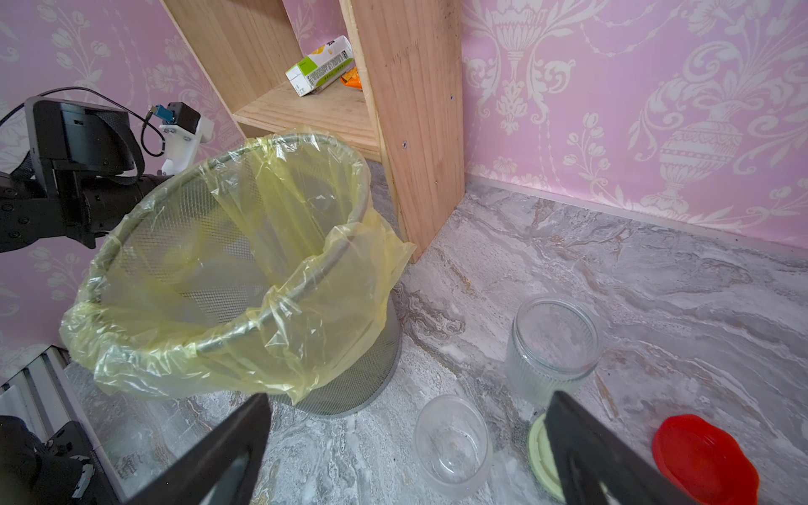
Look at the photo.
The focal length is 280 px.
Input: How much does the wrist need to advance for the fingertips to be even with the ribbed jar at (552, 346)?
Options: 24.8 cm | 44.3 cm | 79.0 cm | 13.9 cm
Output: 13.9 cm
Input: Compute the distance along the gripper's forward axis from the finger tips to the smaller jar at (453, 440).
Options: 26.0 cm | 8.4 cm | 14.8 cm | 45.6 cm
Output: 14.8 cm
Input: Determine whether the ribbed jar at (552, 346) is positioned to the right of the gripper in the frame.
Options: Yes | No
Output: Yes
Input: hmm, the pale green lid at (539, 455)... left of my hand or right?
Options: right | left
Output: right
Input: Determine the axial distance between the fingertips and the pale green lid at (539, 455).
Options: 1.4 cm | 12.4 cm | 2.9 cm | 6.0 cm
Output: 12.4 cm
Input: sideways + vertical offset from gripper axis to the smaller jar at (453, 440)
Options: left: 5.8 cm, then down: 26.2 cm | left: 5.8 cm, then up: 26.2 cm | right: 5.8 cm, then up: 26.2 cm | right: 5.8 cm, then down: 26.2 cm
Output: right: 5.8 cm, then down: 26.2 cm
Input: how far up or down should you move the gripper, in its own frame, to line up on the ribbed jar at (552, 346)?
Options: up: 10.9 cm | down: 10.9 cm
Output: down: 10.9 cm
